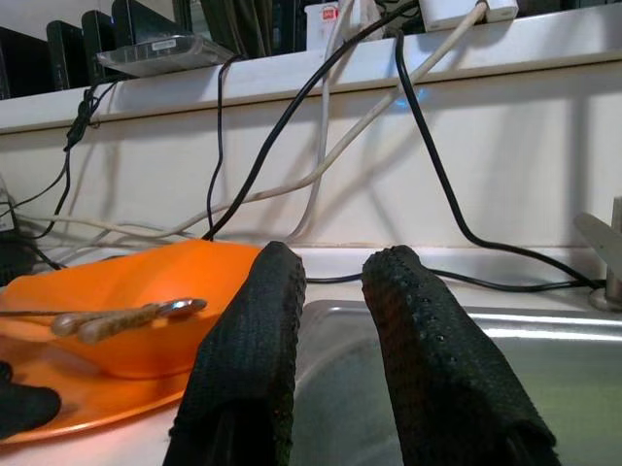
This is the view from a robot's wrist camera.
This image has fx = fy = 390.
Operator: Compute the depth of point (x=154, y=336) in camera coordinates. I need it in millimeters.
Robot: Approx. 233 millimetres
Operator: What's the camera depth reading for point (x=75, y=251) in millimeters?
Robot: Approx. 528 millimetres
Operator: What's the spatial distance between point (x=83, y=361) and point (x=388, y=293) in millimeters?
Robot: Approx. 274 millimetres
